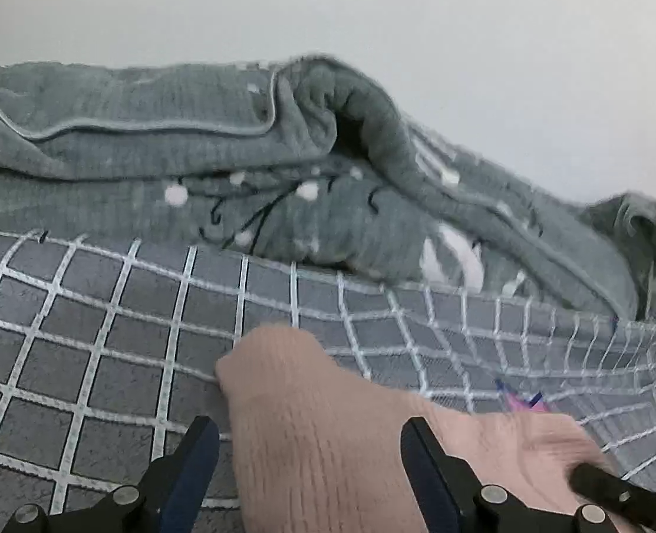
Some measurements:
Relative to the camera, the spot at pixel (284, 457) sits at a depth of 12.0 cm.
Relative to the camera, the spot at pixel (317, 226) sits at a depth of 30.9 cm.
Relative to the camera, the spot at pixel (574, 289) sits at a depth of 39.9 cm.
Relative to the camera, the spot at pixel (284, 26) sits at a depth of 58.3 cm.
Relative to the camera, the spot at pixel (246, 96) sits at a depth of 32.5 cm.
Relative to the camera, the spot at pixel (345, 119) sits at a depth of 33.2 cm.
